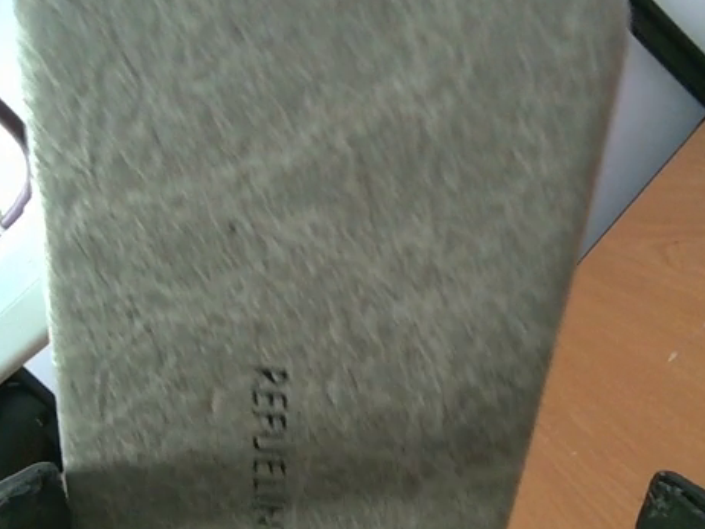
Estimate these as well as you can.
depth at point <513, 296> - 3 inches
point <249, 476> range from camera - 3 inches
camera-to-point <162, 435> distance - 3 inches
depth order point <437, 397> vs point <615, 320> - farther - point <615, 320>
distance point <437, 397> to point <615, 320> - 21 inches
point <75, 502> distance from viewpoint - 3 inches
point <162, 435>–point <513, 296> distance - 2 inches
